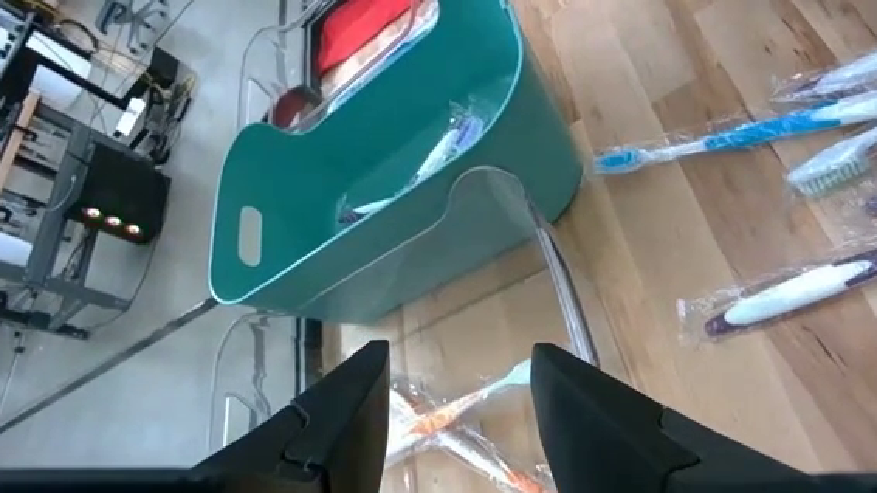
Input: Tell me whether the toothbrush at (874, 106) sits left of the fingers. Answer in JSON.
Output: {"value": false}
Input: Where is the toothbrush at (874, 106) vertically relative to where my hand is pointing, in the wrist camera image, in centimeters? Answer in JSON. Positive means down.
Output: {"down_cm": -5.4}
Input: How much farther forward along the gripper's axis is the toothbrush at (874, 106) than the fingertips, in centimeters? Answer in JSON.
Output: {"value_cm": 16.4}
